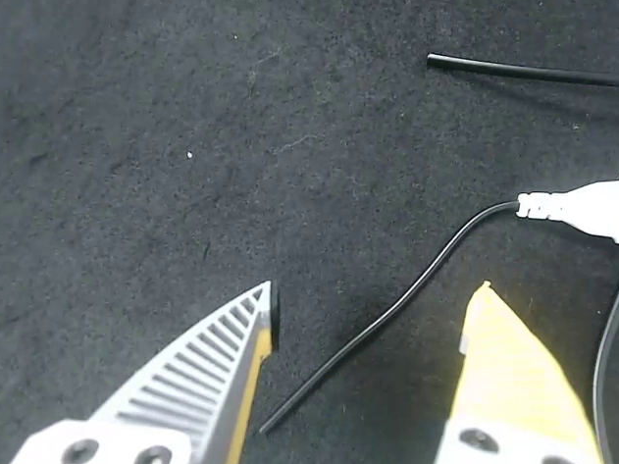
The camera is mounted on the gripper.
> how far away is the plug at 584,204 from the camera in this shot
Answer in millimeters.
165 mm.
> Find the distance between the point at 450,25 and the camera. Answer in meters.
0.191 m.
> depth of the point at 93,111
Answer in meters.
0.184 m.
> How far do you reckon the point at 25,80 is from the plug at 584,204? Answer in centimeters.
22.8 cm.
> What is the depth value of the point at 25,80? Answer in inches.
7.3 in.
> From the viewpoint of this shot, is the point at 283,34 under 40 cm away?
Yep.
